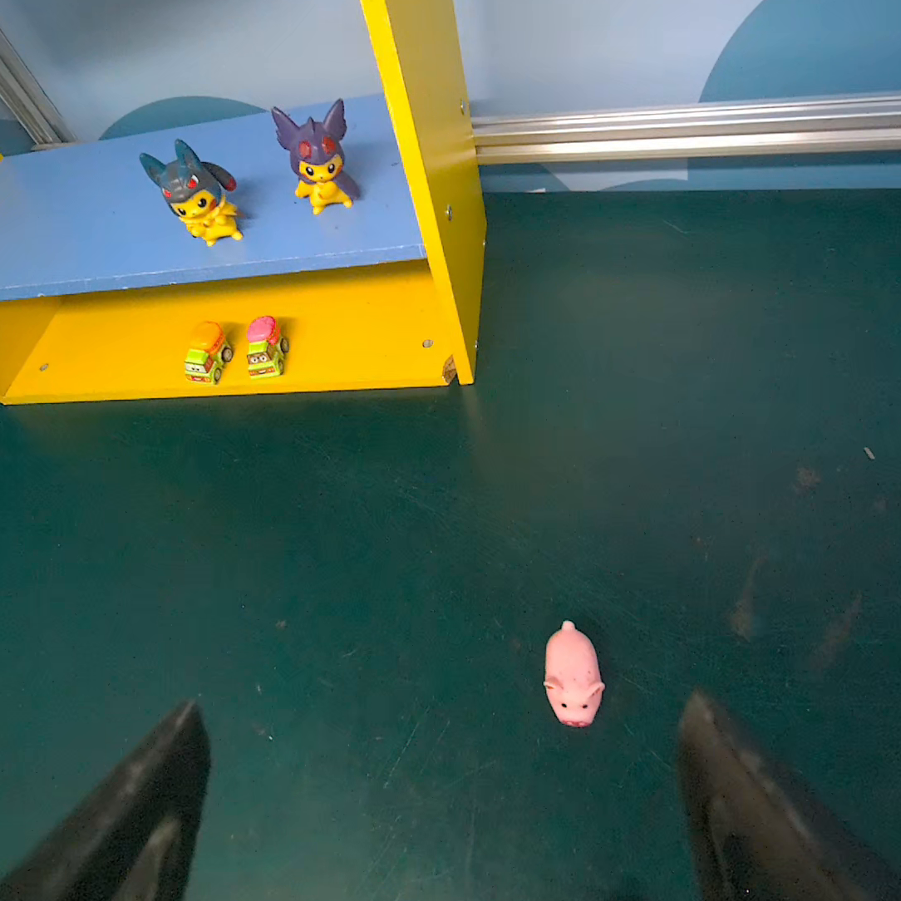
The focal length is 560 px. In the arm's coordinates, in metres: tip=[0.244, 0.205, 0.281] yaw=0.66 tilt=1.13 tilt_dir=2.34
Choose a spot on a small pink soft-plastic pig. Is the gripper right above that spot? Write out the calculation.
Small pink soft-plastic pig: pixel (576, 686)
Going straight down, the gripper lands at: (537, 839)
Offset right in the image ≈ 0.032 m
Offset up in the image ≈ 0.065 m
Image right, in the arm's axes = (cos(yaw), sin(yaw)) = (cos(0.66), sin(0.66)) = (0.790, 0.613)
Image up, in the arm's axes = (-sin(yaw), cos(yaw)) = (-0.613, 0.790)
Move = offset right × image right + offset up × image up = 0.032 × (0.790, 0.613) + 0.065 × (-0.613, 0.790) = (-0.015, 0.071) m
Goal = tip + move = (0.244, 0.205) + (-0.015, 0.071) = (0.229, 0.276) m
Distance to move = √((-0.015)² + 0.071²) = 0.073 m
Lined up (within 0.02 m)? 0.073 ≥ 0.02, so no
